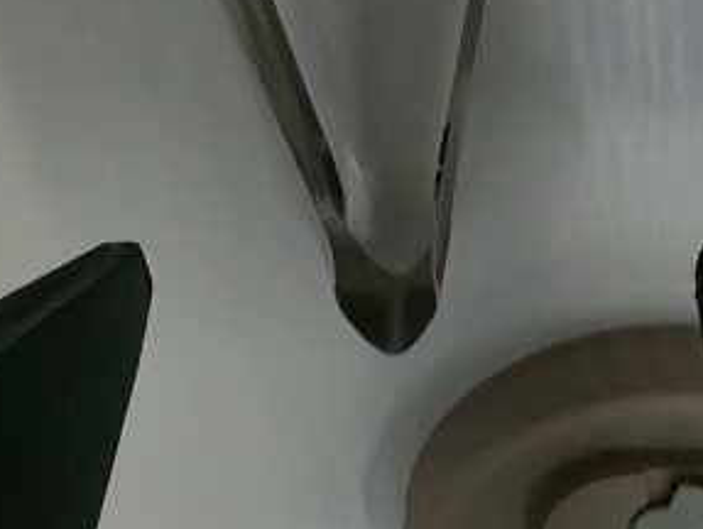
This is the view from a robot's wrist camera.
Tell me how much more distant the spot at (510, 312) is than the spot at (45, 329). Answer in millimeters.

82

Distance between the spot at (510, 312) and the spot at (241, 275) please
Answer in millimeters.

56

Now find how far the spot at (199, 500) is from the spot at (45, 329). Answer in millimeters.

134

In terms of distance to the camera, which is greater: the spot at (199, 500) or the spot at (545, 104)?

spot at (199, 500)

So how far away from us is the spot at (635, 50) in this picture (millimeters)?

163

